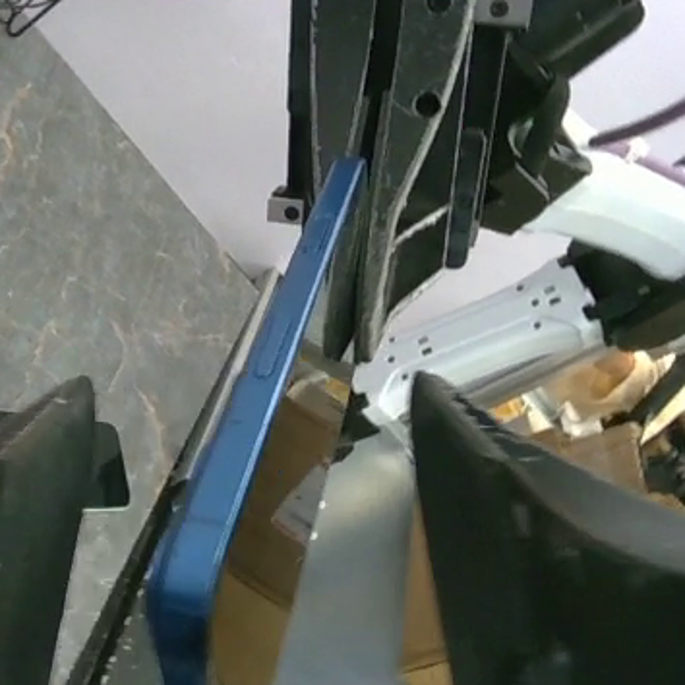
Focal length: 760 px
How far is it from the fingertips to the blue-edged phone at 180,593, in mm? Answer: The blue-edged phone at 180,593 lies roughly 55 millimetres from the fingertips.
